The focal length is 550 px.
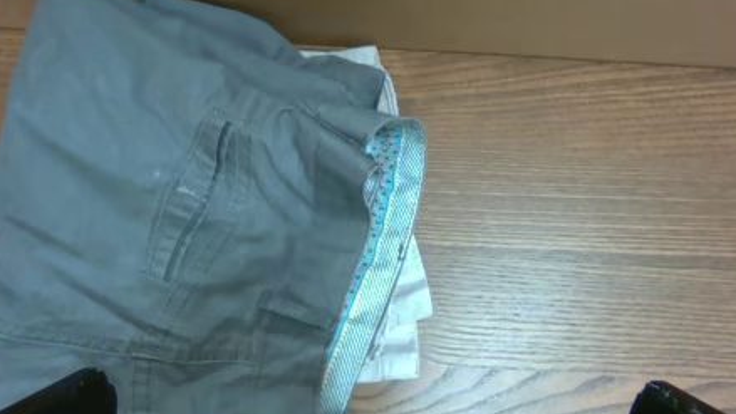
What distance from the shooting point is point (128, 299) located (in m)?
0.311

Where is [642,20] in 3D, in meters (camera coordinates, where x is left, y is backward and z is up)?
(-0.198, -0.387, 0.134)

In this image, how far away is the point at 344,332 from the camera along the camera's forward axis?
13.35 inches

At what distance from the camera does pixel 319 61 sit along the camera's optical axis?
1.210 feet

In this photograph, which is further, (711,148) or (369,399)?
(711,148)

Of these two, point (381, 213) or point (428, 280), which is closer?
point (381, 213)

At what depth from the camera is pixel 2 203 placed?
0.341m

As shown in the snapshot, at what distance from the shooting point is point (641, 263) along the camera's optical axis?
0.415 meters

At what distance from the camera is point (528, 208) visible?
42.7cm

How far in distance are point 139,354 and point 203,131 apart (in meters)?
0.138

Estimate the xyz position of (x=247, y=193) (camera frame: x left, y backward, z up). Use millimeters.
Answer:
(79, -359, 9)

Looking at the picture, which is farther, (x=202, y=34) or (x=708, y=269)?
(x=708, y=269)

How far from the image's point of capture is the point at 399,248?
0.352 metres

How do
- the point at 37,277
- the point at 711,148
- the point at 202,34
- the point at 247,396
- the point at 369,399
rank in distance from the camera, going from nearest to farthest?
the point at 247,396 < the point at 37,277 < the point at 202,34 < the point at 369,399 < the point at 711,148

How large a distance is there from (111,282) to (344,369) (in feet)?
0.477

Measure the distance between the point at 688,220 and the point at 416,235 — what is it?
0.215 meters

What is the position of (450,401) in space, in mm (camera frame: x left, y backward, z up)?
(-59, -391, -140)

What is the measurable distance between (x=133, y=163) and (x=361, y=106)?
0.151 m

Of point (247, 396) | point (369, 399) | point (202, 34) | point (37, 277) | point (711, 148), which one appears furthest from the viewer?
point (711, 148)

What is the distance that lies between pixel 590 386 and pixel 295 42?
13.90 inches

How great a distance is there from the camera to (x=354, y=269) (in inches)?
13.64

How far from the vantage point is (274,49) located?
0.370 m

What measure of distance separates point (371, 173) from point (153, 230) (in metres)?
0.138
